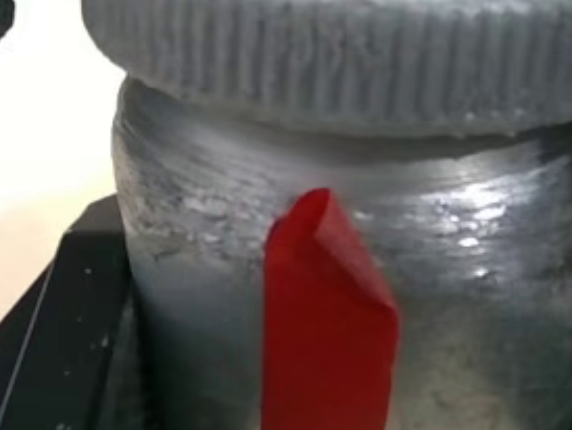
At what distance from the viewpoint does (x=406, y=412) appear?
6.4cm

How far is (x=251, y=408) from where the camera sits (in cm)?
6.7

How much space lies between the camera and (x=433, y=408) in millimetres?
64

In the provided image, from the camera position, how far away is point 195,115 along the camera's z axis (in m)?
0.061

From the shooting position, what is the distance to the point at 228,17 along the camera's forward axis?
54 millimetres

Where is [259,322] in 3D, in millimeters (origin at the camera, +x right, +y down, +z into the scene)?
(-2, 8, 63)

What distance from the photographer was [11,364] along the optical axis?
0.216 feet

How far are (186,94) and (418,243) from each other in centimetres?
1.9

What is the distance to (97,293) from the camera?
0.071 metres

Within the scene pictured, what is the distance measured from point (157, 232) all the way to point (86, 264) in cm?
1.2

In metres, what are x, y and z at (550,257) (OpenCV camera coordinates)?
(0.020, 0.003, 0.062)

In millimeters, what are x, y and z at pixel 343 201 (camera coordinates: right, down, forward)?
(4, -1, 58)

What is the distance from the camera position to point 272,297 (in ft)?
0.197

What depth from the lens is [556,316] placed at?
0.064 metres

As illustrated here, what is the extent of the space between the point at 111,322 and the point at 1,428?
1.2cm

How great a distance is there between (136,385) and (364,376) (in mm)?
21

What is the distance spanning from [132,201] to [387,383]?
2.5cm
